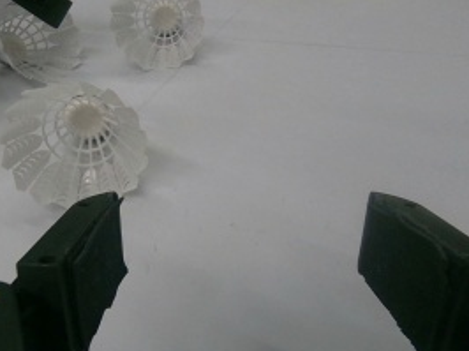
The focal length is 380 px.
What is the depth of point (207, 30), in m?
0.319
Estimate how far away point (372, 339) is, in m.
0.127
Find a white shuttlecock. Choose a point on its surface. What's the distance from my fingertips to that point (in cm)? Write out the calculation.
Where the fingertips would meet: pixel (241, 230), depth: about 11.2 cm
White shuttlecock: pixel (157, 22), depth: about 27.5 cm
Ahead = object depth - fingertip depth = 27.5 - 11.2 = 16.3 cm
Right of the fingertips: about -4.7 cm
Down from the fingertips: about -14.0 cm
Distance = sqrt(ahead^2 + right^2 + down^2) = sqrt(16.3^2 + (-4.7)^2 + (-14.0)^2) = 22.0 cm
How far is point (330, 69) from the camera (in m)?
0.250
